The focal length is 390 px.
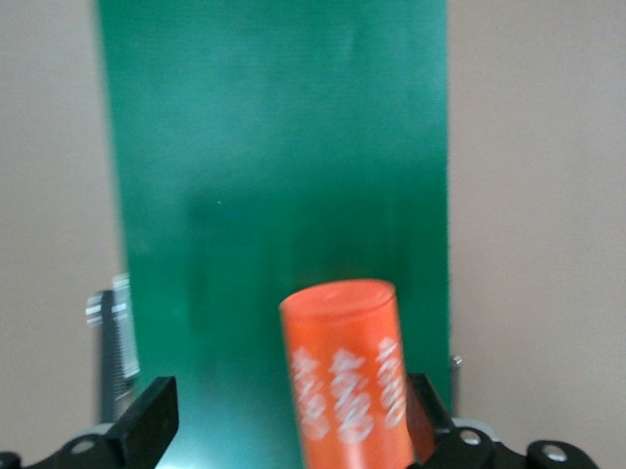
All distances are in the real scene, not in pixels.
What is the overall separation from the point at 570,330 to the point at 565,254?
0.181 ft

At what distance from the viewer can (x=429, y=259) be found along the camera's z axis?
0.182m

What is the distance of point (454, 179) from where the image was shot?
9.99 inches

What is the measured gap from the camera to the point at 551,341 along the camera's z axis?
27.4cm

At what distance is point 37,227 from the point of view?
228 mm

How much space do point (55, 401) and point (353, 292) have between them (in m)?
0.207

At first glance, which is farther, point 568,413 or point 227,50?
point 568,413

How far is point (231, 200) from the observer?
172mm

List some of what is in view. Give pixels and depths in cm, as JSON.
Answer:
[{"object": "orange cylinder", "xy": [346, 373], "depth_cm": 14.8}]

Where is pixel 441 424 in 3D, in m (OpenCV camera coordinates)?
(0.038, 0.056, 0.113)

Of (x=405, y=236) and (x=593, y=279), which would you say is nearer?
(x=405, y=236)

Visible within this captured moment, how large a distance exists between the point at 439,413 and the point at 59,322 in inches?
8.80

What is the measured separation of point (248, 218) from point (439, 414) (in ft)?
0.351

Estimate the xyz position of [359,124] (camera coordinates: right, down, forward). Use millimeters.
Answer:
(21, -49, 173)

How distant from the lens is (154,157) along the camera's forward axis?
16.6cm

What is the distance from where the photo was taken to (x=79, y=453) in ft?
0.331

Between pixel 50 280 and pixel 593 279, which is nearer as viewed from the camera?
pixel 50 280

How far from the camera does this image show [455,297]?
26.1 centimetres
